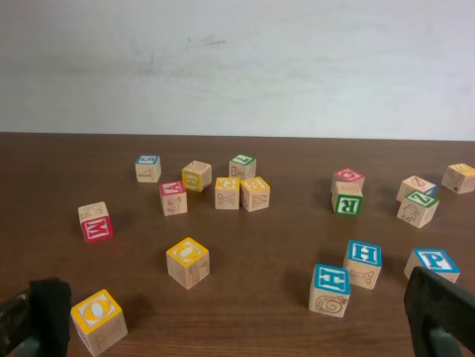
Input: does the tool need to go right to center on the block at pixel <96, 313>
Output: No.
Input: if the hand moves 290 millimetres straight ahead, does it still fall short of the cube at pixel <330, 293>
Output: No.
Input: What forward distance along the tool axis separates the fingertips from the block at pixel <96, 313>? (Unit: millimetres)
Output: Approx. 105 millimetres.
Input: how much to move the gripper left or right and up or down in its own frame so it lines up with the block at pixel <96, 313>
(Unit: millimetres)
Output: 101 millimetres left; 130 millimetres down.
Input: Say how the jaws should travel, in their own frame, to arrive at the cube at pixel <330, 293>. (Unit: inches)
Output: 3.4 inches right; 5.2 inches down; 5.1 inches forward.
